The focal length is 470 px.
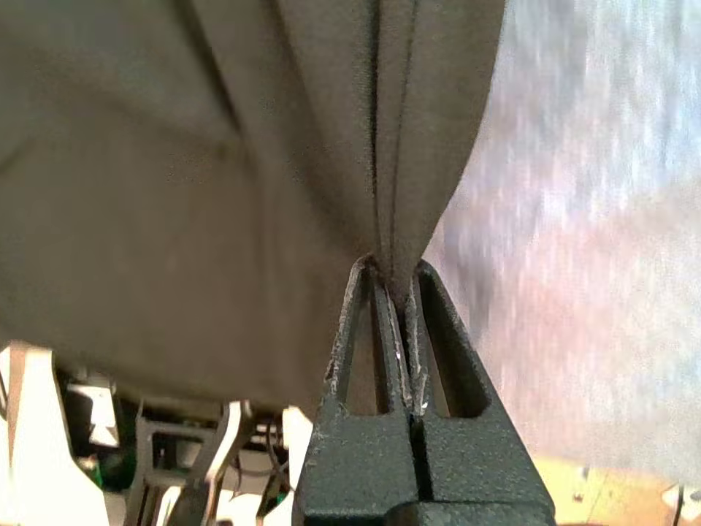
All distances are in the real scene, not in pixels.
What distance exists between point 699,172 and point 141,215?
16.6 cm

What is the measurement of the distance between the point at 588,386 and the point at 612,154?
79mm

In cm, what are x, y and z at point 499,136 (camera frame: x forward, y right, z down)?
(12.8, 4.1, -3.5)

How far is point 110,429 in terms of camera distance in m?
0.675

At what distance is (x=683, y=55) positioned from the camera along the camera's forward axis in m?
0.111

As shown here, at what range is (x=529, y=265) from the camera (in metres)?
0.140

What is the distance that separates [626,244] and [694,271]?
0.070ft

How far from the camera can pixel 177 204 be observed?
15.5 cm

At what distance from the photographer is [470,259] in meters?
0.145

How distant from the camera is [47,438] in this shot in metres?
0.675

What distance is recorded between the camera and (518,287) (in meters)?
0.144

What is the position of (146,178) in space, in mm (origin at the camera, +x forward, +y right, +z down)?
(153, -66, -27)

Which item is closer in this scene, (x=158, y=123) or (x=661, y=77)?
(x=661, y=77)

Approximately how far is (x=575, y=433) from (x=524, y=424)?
0.061 ft

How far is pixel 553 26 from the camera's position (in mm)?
115

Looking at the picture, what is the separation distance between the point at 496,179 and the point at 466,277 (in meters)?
0.032

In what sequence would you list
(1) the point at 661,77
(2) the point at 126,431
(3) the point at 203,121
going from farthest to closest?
(2) the point at 126,431 → (3) the point at 203,121 → (1) the point at 661,77

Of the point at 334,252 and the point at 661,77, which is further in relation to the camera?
the point at 334,252

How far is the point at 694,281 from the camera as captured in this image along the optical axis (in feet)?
0.437

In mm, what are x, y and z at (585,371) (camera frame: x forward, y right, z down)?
(154, 78, 36)

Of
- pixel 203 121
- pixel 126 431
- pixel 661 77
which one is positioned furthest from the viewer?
pixel 126 431

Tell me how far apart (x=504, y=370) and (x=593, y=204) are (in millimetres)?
64
